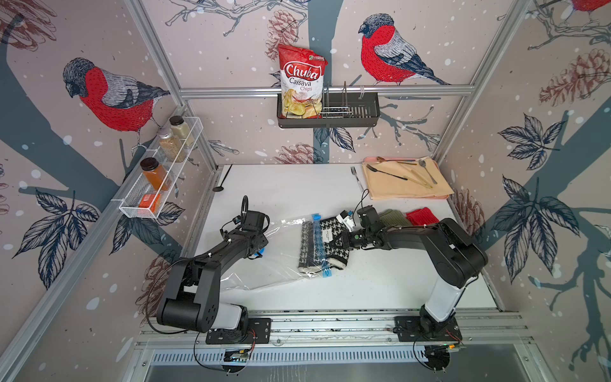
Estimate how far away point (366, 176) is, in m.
1.172
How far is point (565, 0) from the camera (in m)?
0.619
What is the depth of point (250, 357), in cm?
70.5
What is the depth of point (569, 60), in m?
0.607
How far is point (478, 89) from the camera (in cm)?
93.2
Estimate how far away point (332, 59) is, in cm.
90.2
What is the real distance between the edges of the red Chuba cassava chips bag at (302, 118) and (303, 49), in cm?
23.3
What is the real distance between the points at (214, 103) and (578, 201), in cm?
129.1
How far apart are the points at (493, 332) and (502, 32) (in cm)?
99.9
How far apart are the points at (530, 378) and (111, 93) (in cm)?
146.5
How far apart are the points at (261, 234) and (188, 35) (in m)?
0.751
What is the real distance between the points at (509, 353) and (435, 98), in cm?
96.0
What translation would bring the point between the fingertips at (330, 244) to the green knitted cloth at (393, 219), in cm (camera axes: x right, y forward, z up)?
27.0, 6.4, 9.0
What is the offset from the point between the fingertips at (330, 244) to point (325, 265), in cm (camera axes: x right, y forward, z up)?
-2.5, -6.3, -6.0
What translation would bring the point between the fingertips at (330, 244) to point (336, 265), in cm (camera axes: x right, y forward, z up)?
1.7, -7.9, -5.4
